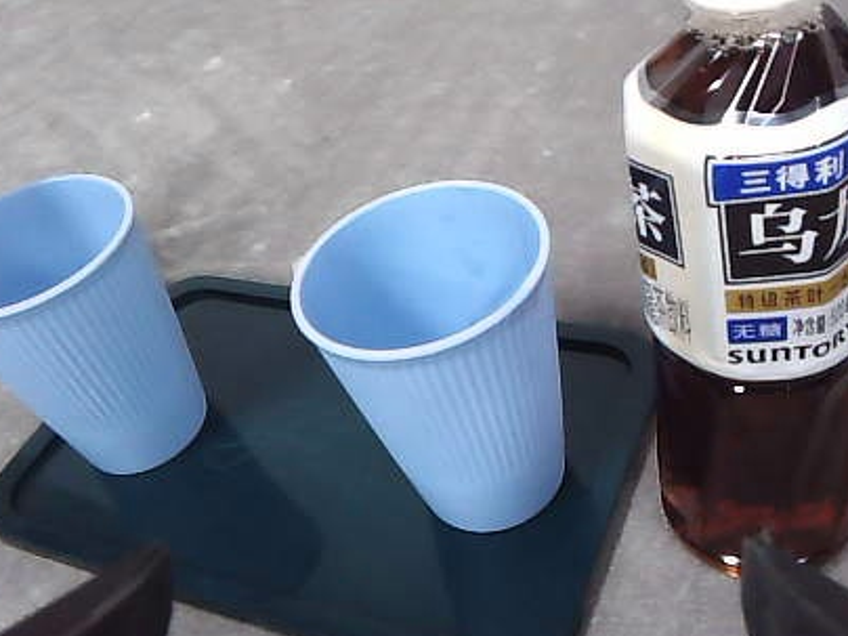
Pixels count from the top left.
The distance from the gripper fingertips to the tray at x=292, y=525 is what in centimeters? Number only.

25.4

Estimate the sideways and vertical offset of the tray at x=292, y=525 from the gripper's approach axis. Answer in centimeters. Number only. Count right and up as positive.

[-6.3, -12.5]

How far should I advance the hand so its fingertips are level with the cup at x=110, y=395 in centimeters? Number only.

23.0

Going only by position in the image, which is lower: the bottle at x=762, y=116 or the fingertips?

the fingertips

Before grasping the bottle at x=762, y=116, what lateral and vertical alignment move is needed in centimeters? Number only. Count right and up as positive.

[6.3, 4.5]

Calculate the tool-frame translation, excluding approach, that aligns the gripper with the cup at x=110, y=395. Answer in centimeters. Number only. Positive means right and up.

[-13.4, -7.8]

